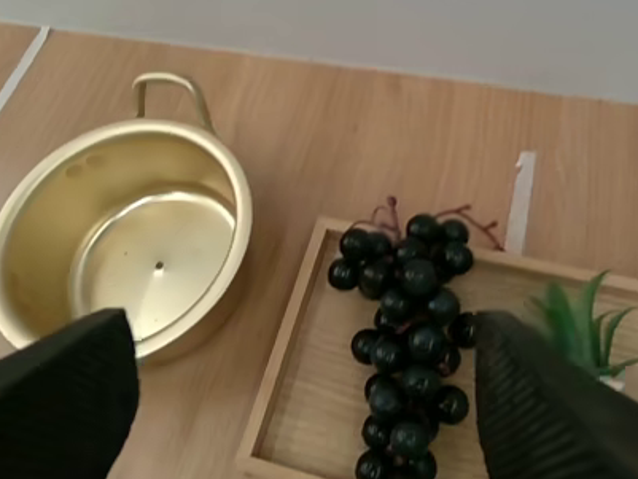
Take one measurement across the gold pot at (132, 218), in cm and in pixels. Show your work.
Actual span ≈ 16.2 cm
Edge pixels: (14, 344), (232, 154)
Span in pixels = √((232 - 14)² + (344 - 154)²) = 289 px
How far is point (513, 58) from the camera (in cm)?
45.5
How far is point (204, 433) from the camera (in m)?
0.372
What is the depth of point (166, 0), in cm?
49.7
